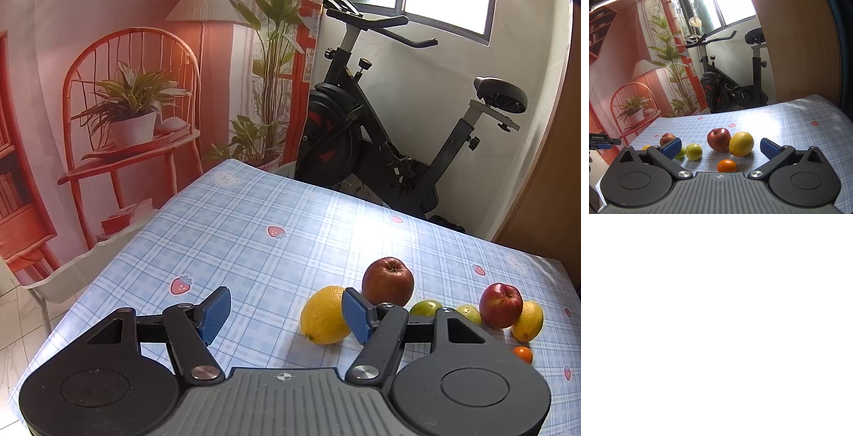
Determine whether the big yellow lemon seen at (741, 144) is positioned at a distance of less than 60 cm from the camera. Yes
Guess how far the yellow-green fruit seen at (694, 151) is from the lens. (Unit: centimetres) 31.4 cm
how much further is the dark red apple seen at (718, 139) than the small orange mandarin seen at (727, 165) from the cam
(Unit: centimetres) 5.9 cm
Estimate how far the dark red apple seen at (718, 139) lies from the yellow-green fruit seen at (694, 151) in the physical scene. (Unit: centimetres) 7.9 cm
